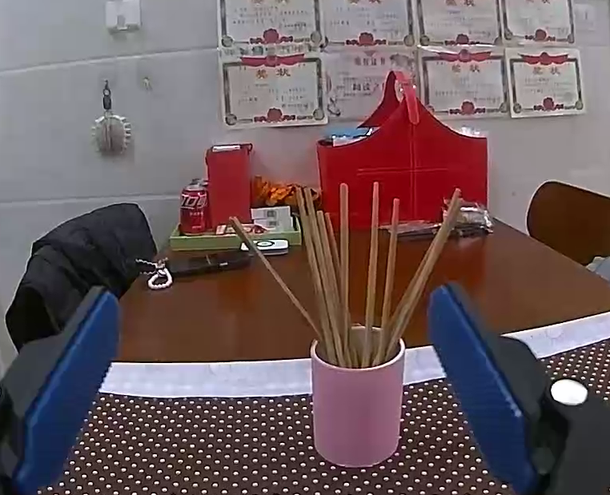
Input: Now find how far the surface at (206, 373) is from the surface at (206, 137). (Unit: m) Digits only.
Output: 0.93
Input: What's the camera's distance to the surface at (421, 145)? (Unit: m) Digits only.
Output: 1.22
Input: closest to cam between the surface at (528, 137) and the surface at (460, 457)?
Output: surface at (460, 457)
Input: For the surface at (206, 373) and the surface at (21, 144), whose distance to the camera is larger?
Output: surface at (21, 144)
